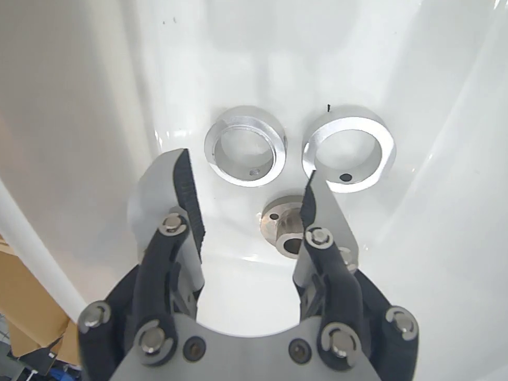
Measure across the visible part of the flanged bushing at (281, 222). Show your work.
Physical size ≈ 4.2 cm
Edges: (281, 196), (281, 254)
Size in pixels = 254 − 196 = 58 px
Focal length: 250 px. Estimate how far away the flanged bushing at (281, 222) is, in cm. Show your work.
Distance from the camera = focal length × physical size ÷ size in pixels = 250 × 4.2 ÷ 58 = 18.1 cm
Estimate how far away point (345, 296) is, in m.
0.070
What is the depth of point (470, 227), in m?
0.173
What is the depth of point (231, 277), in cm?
25.3
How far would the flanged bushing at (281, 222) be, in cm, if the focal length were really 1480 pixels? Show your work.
Distance from the camera = focal length × physical size ÷ size in pixels = 1480 × 4.2 ÷ 58 = 107.2 cm
